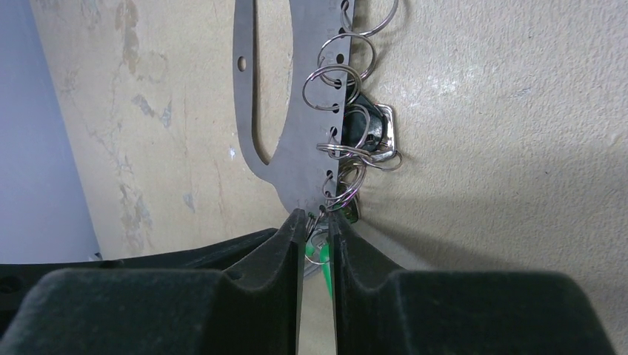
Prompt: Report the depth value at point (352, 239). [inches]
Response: 4.1in

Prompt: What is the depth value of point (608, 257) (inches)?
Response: 3.8in

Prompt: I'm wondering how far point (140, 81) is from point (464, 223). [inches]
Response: 10.7in

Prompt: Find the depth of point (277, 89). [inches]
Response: 6.6in

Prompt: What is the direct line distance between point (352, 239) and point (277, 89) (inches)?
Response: 3.8in

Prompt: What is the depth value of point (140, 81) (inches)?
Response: 10.5in

